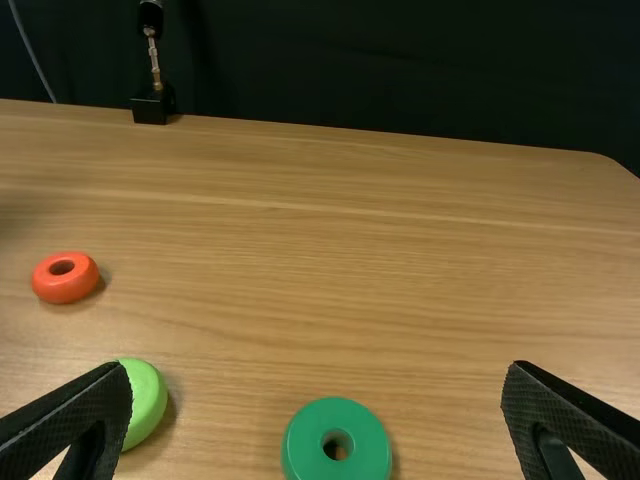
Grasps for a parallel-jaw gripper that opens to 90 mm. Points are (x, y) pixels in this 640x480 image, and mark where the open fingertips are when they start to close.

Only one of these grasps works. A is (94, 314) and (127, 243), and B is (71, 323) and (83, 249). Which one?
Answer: B

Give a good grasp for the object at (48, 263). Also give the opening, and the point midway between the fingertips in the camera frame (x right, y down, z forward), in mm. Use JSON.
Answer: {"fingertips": [[18, 301], [113, 268]], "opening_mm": 65, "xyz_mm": [-186, 33, 293]}

